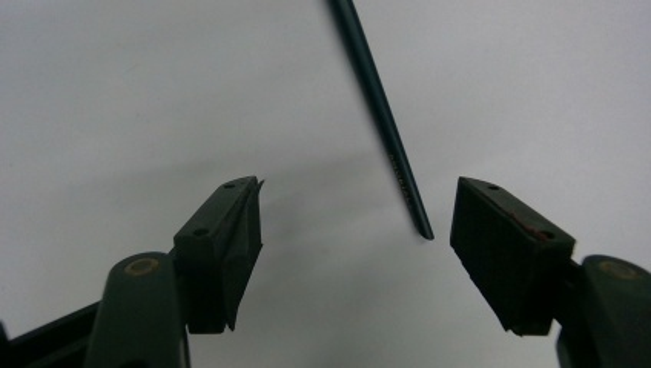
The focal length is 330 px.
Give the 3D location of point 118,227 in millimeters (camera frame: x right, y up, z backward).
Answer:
(-72, -15, -115)

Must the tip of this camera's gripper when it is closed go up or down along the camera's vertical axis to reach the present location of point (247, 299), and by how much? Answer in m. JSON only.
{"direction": "down", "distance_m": 0.036}

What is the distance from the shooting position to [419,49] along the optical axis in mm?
129

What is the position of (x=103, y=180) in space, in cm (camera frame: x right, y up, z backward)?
(-7.6, 0.2, -11.3)

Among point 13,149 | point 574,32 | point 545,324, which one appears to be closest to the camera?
point 545,324

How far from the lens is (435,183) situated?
0.135 meters

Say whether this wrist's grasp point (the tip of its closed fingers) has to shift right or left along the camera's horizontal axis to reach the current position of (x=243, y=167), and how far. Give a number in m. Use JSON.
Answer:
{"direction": "left", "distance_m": 0.040}

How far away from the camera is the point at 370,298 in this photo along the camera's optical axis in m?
0.134

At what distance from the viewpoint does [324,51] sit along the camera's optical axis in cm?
12.2

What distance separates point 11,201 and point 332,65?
11.8cm

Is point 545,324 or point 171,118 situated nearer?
point 545,324

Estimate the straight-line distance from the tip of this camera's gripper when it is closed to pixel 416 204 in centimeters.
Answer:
3.3

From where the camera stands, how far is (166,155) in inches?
4.56

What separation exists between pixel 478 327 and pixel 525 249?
0.092 meters

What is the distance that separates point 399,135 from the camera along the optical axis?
0.130 m

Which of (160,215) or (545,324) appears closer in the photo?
(545,324)

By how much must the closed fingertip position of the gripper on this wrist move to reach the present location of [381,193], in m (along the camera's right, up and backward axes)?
(0.012, 0.004, -0.018)

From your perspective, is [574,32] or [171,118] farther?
[574,32]

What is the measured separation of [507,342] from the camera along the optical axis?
0.481ft

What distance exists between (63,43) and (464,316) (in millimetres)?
180

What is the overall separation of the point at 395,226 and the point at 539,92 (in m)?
0.083

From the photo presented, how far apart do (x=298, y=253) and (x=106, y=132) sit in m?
0.079

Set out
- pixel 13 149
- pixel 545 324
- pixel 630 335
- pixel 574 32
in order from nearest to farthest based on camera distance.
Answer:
pixel 630 335 < pixel 545 324 < pixel 13 149 < pixel 574 32

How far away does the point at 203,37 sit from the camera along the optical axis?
11.5 cm

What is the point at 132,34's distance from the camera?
0.111 meters

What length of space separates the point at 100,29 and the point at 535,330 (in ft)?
0.494

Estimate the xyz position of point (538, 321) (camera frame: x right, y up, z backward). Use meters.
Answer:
(0.046, -0.029, -0.071)
